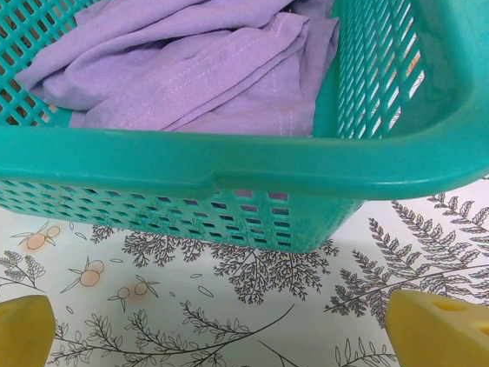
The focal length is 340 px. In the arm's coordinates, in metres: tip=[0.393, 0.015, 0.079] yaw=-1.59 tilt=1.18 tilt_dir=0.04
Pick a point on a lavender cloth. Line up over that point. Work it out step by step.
Lavender cloth: pixel (198, 53)
Where the gripper would land: (243, 365)
Gap right in the image ≈ -0.012 m
Gap up in the image ≈ 0.152 m
Image right, in the arm's axes = (cos(yaw), sin(yaw)) = (cos(-1.59), sin(-1.59)) = (-0.019, -1.000)
Image up, in the arm's axes = (-sin(yaw), cos(yaw)) = (1.000, -0.019)
Move = gap right * image right + gap up * image up = -0.012 * (-0.019, -1.000) + 0.152 * (1.000, -0.019) = (0.152, 0.009) m
Target = tip + move = (0.393, 0.015) + (0.152, 0.009) = (0.545, 0.024) m
Length of the move = sqrt(0.152^2 + 0.009^2) = 0.152 m
Already lined up (within 0.02 m)? 0.152 >= 0.02, so no
